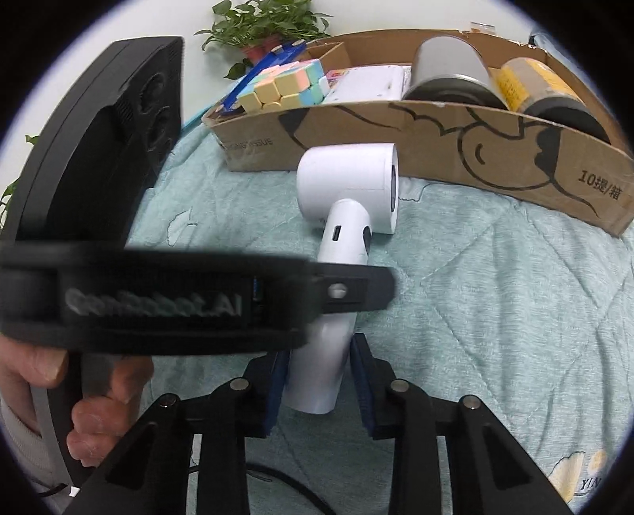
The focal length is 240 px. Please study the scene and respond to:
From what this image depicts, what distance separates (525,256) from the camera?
0.375ft

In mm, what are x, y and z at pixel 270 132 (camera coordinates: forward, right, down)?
(180, -42, -116)

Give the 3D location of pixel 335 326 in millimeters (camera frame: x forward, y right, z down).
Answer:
(107, 7, 25)

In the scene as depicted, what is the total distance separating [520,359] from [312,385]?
11.5 centimetres

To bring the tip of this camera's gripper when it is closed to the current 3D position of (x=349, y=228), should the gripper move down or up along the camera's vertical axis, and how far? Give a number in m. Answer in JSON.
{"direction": "up", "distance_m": 0.058}

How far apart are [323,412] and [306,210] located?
11.4 cm

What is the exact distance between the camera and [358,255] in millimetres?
125

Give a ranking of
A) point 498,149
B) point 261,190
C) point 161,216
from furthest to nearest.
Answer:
point 161,216, point 261,190, point 498,149

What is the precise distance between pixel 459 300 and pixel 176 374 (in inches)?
8.20

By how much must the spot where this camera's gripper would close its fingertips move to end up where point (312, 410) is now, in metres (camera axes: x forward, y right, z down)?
(-0.028, -0.005, 0.029)

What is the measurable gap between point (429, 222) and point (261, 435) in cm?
15.4

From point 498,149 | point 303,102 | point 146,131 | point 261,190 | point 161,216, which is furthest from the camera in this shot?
point 161,216

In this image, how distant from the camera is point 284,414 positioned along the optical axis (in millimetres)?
120

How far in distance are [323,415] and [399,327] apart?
64 mm

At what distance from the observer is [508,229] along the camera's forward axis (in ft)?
0.411

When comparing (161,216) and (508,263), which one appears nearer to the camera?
(508,263)

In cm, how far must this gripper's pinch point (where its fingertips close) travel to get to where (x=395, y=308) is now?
4.5

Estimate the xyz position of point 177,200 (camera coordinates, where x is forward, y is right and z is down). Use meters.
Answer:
(0.289, -0.198, -0.097)

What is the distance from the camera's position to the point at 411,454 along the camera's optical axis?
4.6cm

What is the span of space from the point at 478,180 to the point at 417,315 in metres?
0.104

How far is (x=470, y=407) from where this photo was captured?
0.061 m

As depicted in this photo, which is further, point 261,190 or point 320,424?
point 261,190

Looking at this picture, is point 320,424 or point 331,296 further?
point 320,424

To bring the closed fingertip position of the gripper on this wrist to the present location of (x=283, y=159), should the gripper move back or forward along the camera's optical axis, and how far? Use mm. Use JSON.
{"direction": "forward", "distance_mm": 77}

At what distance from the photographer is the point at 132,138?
2.38 inches

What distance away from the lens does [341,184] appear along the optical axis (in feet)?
0.427

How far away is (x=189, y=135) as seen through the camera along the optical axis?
0.410m
